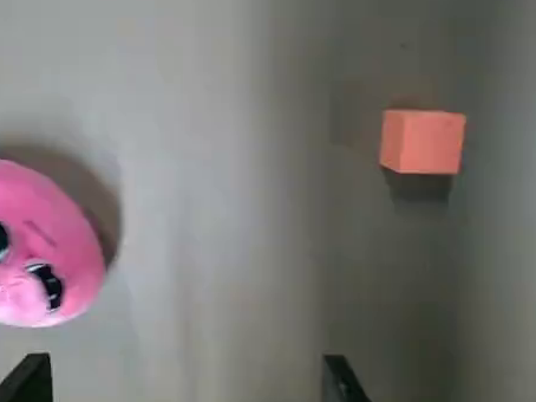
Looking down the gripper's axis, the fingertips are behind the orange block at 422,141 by 33 centimeters.
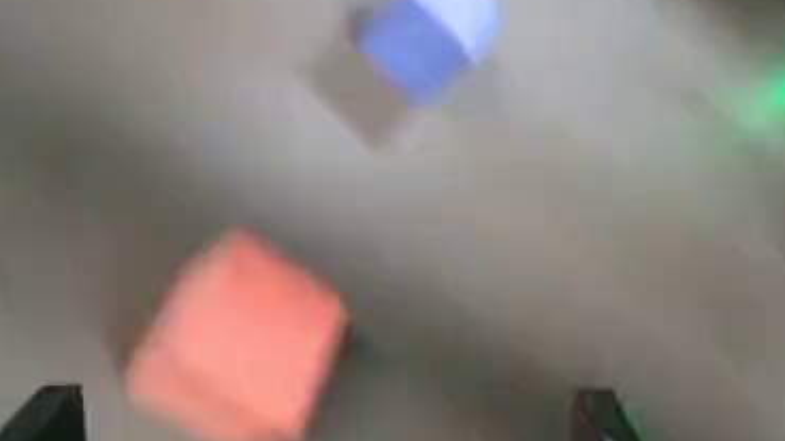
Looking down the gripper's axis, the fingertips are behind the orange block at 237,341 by 18 centimeters.
